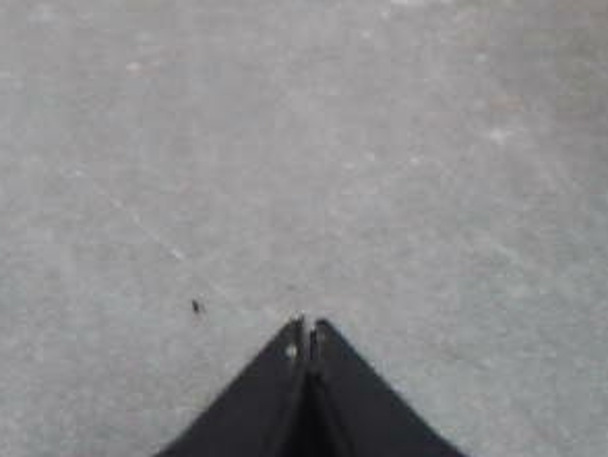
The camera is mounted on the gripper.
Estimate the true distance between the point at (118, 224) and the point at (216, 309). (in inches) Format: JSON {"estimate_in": 2.0}
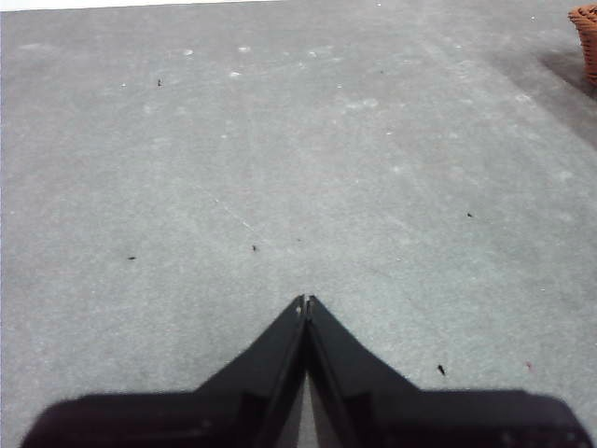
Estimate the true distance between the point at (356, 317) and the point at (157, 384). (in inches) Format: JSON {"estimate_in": 4.1}
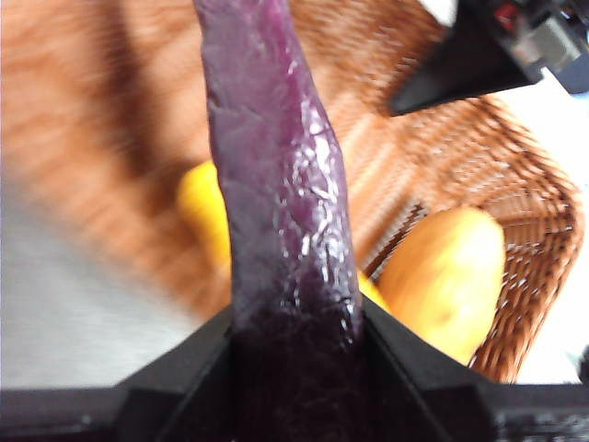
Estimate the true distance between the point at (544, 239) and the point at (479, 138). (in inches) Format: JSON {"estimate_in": 3.3}
